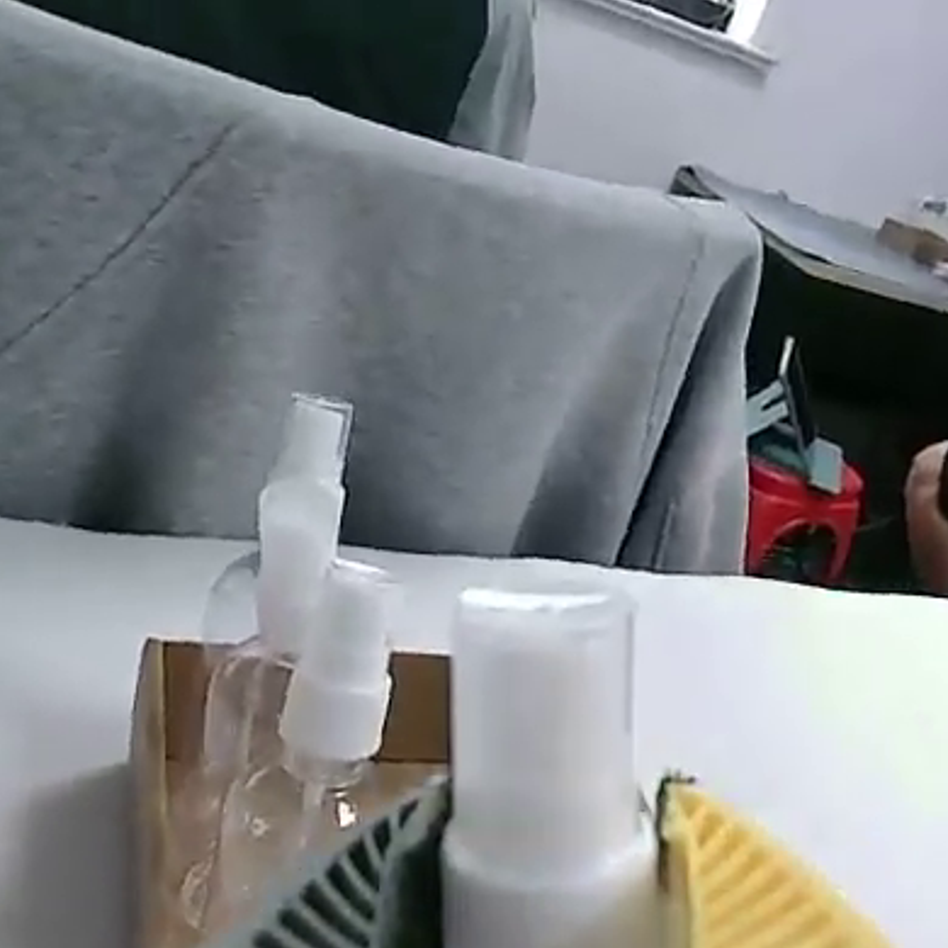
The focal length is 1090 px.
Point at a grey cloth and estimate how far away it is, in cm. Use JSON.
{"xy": [285, 266], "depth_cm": 46.3}
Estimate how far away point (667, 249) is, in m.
0.54
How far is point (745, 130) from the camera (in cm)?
246.1
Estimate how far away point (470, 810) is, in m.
0.11
